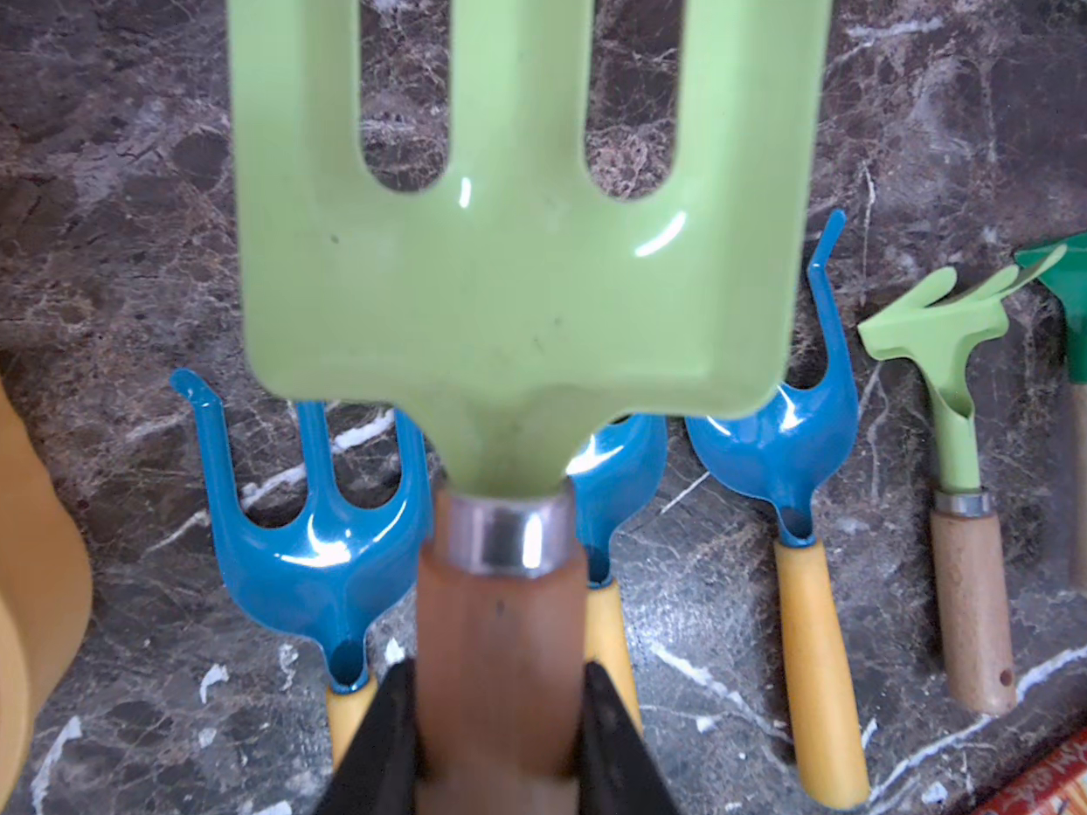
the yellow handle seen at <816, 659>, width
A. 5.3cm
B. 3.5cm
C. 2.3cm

C. 2.3cm

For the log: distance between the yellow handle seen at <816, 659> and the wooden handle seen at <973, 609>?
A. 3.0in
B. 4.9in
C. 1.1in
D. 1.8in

A. 3.0in

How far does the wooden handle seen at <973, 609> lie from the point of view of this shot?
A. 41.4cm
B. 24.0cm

B. 24.0cm

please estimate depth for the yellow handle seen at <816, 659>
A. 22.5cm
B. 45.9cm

A. 22.5cm

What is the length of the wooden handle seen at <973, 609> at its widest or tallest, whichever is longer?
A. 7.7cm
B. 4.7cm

A. 7.7cm

